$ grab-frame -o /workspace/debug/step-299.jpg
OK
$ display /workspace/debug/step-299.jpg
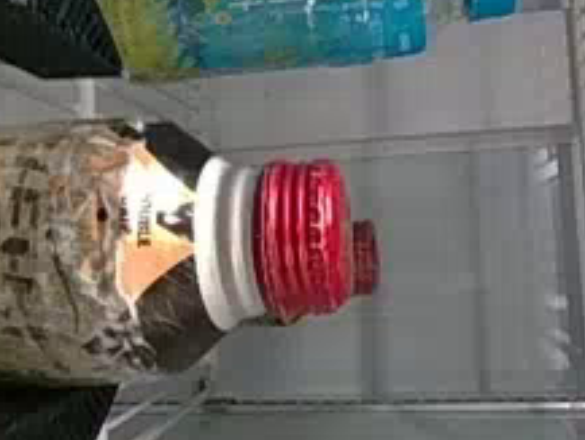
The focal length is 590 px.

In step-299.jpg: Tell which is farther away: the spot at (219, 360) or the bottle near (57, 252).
spot at (219, 360)
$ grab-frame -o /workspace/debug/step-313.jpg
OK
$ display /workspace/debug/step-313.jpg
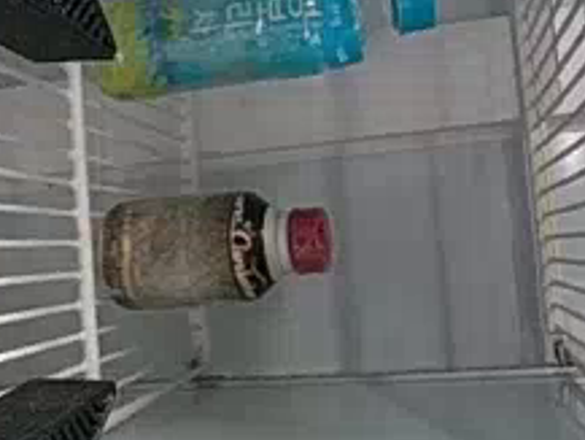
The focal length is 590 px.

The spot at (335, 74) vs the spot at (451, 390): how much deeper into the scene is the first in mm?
89
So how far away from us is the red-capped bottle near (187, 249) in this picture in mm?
328
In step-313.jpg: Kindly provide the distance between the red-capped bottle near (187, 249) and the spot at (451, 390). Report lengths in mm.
206
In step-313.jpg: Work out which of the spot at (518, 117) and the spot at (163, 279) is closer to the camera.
spot at (163, 279)
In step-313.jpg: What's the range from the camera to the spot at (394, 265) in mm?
486
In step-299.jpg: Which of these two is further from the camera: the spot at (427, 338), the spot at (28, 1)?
spot at (427, 338)
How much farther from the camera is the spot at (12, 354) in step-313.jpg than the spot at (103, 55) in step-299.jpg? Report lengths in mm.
102
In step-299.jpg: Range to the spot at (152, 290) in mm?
125
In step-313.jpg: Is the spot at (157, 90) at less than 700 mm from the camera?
yes
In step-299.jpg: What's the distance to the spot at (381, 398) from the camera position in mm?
440
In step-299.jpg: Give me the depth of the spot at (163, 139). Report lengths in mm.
135
